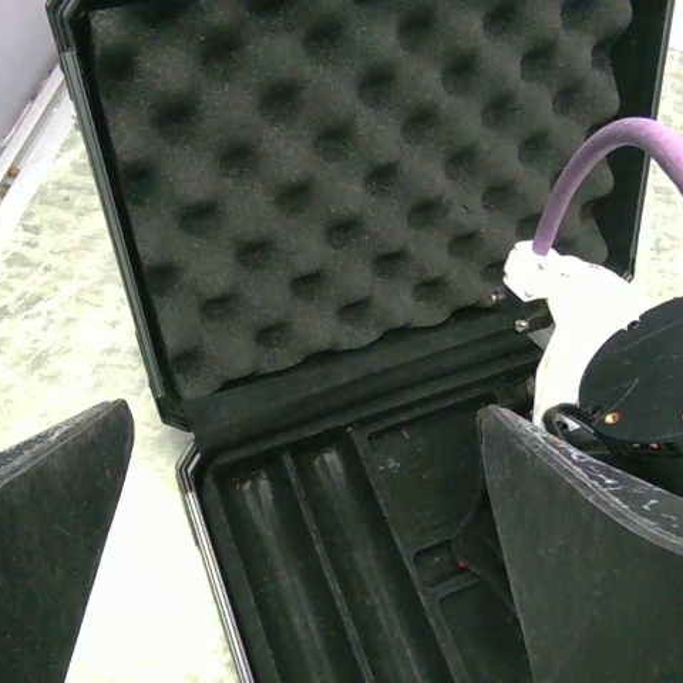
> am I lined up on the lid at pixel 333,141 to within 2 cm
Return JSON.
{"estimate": false}
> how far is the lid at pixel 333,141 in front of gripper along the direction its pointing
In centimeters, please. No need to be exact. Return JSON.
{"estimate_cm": 20}
